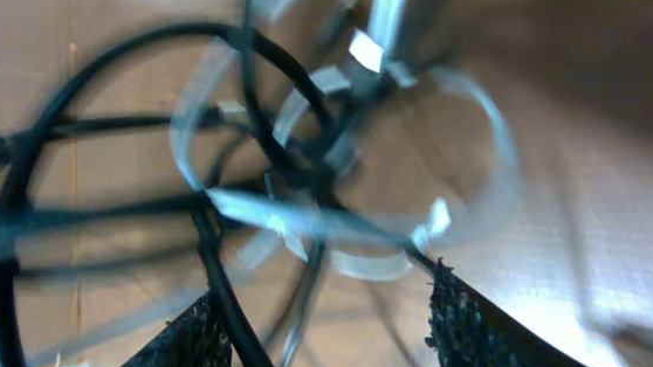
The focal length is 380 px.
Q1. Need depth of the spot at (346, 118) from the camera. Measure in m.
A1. 0.242 m.

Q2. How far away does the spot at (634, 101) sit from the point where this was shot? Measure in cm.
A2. 14.4 cm.

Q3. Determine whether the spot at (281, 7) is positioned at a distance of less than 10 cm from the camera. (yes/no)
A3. No.

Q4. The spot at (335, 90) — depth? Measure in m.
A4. 0.250 m.

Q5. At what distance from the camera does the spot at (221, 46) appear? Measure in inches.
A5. 13.9 in.

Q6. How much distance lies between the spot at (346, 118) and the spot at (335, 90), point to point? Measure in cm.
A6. 2.3 cm.

